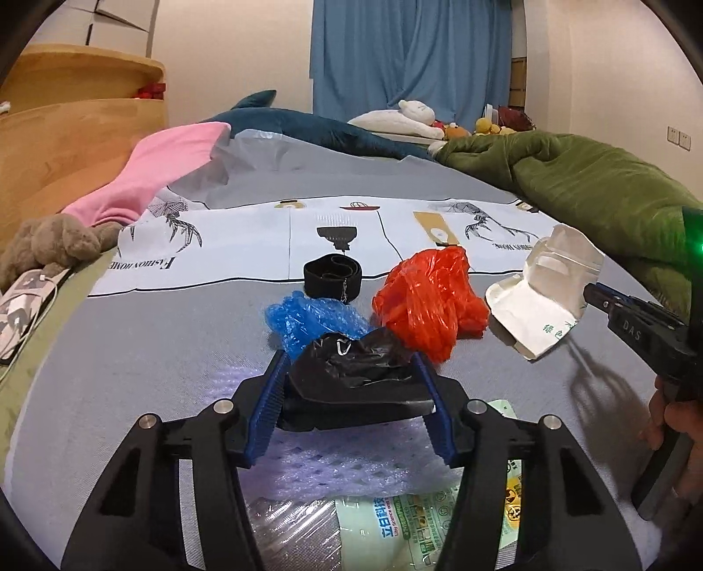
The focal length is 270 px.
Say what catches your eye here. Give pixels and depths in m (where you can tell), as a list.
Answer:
- black bag (351, 377)
- purple foam (351, 465): 0.109 m

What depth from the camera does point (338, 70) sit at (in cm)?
138.8

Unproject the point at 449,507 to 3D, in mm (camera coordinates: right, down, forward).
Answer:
(52, 118, 101)

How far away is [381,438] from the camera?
0.388ft

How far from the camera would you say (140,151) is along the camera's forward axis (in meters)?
0.63

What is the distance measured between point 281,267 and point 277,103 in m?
1.06

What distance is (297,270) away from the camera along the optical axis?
0.29 metres

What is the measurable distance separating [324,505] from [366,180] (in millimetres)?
712

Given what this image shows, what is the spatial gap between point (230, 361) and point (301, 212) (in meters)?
0.31

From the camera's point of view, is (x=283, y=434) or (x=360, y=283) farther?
(x=360, y=283)

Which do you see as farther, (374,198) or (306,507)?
(374,198)

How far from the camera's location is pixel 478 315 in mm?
208

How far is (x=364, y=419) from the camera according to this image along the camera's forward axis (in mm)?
95

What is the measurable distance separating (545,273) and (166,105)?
1449 mm

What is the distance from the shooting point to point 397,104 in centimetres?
155.2

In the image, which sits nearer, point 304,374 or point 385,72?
point 304,374

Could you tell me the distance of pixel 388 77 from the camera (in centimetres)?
146.5

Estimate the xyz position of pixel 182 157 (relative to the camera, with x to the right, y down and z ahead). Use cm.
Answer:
(-48.4, -37.0, 59.6)
